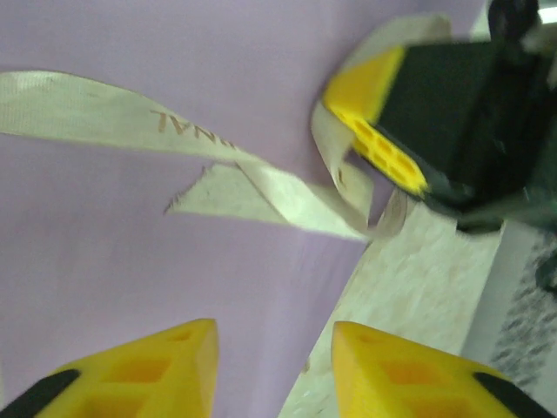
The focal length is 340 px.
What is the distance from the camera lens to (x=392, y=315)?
386 mm

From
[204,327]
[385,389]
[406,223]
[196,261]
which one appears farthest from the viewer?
[406,223]

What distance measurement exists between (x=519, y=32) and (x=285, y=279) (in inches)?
7.05

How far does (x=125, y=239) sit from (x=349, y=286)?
219 millimetres

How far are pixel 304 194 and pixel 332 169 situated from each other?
0.064 feet

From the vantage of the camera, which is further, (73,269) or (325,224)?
(325,224)

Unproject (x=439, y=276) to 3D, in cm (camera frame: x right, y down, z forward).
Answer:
(21.9, 8.4, 44.6)

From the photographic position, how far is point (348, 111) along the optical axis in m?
0.15

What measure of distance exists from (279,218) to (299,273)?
4.5cm

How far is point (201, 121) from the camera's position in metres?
0.15

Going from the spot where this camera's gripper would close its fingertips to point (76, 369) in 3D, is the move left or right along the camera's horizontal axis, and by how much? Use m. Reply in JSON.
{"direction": "left", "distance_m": 0.039}

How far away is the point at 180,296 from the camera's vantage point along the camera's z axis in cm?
17.2

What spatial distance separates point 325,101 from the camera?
16.5 centimetres

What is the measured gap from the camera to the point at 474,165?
12.7 cm

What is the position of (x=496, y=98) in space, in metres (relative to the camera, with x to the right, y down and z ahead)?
(0.086, -0.044, 0.131)

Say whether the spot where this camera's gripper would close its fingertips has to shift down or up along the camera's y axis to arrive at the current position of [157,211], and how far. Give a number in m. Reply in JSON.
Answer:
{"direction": "up", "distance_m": 0.035}

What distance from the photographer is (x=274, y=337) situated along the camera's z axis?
220mm

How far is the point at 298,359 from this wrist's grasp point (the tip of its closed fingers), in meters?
0.16

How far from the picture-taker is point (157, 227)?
0.16 metres

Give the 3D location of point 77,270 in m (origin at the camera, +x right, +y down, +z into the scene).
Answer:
(-0.082, 0.025, 0.143)

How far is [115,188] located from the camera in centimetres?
14.1

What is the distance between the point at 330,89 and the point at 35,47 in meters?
0.12

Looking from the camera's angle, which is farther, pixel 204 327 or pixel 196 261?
pixel 196 261

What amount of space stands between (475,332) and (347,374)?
67.1 centimetres

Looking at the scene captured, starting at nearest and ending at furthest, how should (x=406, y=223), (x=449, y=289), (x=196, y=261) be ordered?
1. (x=196, y=261)
2. (x=406, y=223)
3. (x=449, y=289)

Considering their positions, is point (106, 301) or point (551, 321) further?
point (551, 321)

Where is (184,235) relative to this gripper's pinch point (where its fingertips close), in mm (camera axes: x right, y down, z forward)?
(-43, -23, 70)
